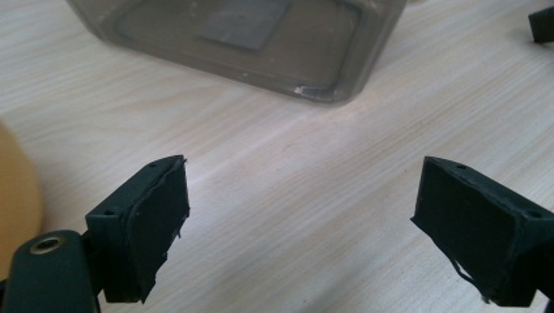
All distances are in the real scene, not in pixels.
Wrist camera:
A straight line from point <331, 103> to point <68, 184> would be 150 mm long.
Along the camera's viewing axis, point <128, 142> is 157 mm out.
The Euclidean distance from point <233, 213> to point <204, 33> measures 139 mm.
The estimated depth of point <35, 108> from the camera is 169 mm.
The camera is separated from point <113, 74> by 185 mm.
As the crow flies, point <128, 142> to point <113, 74> is 59 mm.
Looking at point <331, 103> and point <68, 184>, the camera sits closer to point <68, 184>.
Along the camera's viewing axis, point <204, 33> is 205 mm out.
